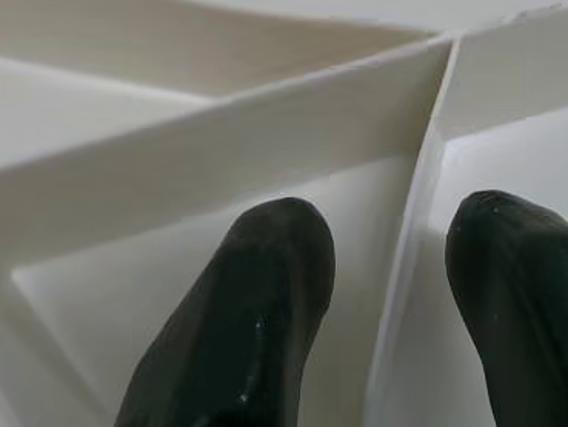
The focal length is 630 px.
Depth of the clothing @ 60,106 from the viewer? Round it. Not in this picture.
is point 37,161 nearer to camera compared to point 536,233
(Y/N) N.
